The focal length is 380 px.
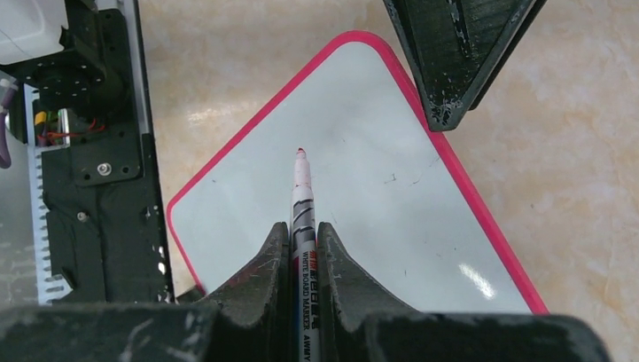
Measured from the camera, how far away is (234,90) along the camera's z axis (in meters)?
0.430

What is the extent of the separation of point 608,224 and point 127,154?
1.745 feet

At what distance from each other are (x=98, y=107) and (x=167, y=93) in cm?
7.4

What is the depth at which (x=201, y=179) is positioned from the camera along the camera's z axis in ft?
0.968

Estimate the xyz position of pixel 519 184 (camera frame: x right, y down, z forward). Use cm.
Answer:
(22.4, 0.3, 42.7)

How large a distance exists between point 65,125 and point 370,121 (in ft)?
1.177

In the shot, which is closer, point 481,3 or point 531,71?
point 481,3

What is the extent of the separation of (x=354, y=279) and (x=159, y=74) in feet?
1.361

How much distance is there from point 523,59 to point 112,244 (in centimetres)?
50.5

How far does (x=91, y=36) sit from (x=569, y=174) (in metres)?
0.499

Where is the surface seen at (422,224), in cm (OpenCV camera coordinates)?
(5.6, 2.4, 21.0)

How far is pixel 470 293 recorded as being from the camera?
0.211 metres

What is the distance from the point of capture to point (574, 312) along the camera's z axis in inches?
16.07

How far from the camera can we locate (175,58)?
433 millimetres

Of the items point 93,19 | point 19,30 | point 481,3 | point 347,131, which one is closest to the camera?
point 481,3

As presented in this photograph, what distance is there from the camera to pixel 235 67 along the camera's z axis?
0.434 m

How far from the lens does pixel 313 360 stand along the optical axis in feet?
0.327

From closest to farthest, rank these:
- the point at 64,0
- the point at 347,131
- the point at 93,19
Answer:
the point at 347,131 → the point at 64,0 → the point at 93,19

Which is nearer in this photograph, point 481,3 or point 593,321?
point 481,3

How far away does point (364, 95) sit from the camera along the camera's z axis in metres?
0.207

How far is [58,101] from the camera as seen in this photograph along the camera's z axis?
335 millimetres

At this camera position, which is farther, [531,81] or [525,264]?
[531,81]

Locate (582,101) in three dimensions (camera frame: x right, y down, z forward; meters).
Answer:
(0.309, -0.093, 0.446)
